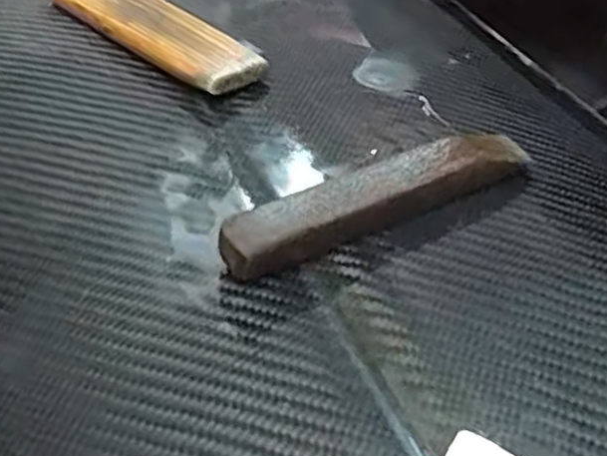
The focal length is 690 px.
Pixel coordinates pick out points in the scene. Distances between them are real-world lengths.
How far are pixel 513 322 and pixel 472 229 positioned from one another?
0.175ft

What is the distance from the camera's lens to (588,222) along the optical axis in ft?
1.149

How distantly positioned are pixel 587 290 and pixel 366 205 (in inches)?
6.42

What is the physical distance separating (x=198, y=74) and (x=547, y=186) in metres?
0.185

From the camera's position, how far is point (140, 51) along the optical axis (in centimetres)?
35.1

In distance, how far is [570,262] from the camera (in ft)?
1.161

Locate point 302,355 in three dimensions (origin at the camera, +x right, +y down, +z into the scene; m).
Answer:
(0.000, 0.059, 0.328)

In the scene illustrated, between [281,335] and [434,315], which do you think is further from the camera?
[434,315]

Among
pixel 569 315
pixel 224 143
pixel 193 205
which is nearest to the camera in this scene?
pixel 193 205

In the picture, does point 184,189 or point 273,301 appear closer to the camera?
point 184,189

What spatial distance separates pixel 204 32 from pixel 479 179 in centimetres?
16.2

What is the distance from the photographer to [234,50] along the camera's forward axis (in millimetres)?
339

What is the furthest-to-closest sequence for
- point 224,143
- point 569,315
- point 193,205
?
1. point 569,315
2. point 224,143
3. point 193,205

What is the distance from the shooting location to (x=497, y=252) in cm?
36.5

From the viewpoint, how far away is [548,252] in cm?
35.7

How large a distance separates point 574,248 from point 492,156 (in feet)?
0.338

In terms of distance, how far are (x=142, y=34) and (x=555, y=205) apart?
22.8 centimetres

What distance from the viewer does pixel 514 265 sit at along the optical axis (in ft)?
1.190

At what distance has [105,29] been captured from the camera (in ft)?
1.210

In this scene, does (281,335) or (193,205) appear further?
(281,335)

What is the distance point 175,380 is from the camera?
1.112 ft

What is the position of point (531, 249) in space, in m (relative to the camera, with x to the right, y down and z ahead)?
(0.121, 0.012, 0.359)

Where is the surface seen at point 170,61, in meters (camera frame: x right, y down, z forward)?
(-0.063, -0.079, 0.335)
